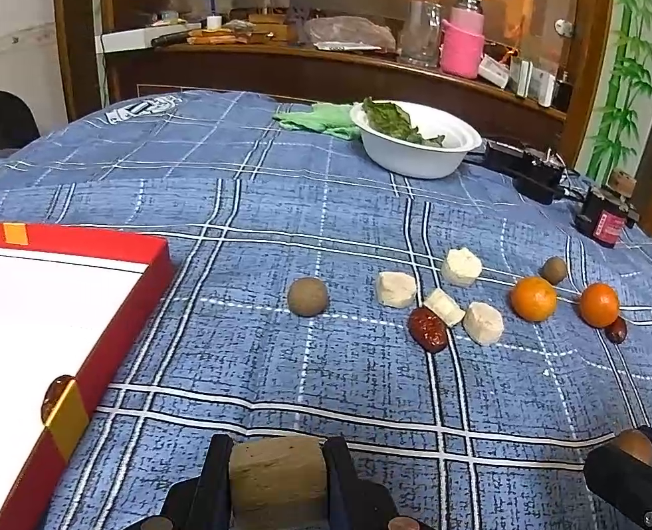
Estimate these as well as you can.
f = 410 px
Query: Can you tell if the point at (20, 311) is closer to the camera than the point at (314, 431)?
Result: no
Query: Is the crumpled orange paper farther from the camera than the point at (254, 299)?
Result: I can't see the crumpled orange paper here.
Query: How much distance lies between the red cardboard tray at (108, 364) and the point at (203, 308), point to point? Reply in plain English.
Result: Measured in 3D, the distance from the red cardboard tray at (108, 364) to the point at (203, 308) is 7.0 cm.
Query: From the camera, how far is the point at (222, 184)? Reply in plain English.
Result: Relative to the camera, the point at (222, 184) sits at a depth of 32.9 cm.
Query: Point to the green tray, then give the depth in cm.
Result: I can't tell, because I don't see any green tray.
